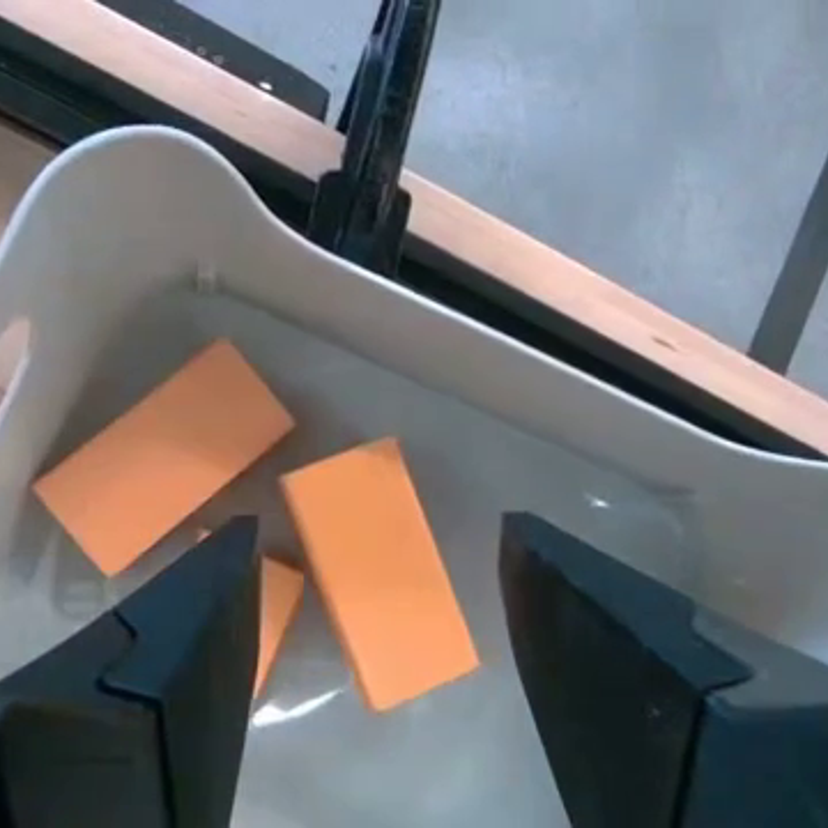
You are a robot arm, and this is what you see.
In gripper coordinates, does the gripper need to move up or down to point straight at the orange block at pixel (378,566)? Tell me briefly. Go down.
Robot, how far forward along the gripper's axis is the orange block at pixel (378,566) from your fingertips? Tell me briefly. The orange block at pixel (378,566) is 62 millimetres ahead.
